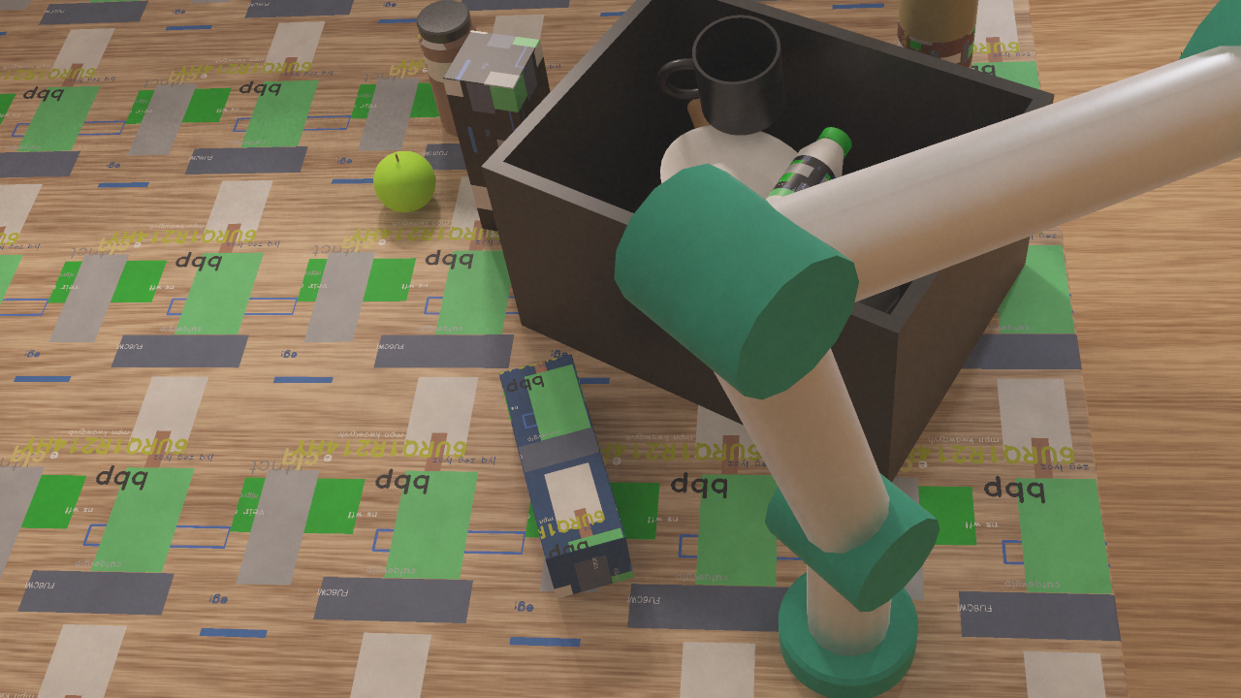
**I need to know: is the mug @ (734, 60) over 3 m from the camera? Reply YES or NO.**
NO

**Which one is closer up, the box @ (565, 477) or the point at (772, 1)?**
It's the box @ (565, 477).

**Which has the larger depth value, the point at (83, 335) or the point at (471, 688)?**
The point at (83, 335) is more distant.

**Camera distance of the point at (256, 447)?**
1.36 m or so.

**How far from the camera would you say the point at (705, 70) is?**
It's about 1.34 m away.

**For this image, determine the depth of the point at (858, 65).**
It's about 1.31 m away.

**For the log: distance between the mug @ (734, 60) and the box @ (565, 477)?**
0.44 m

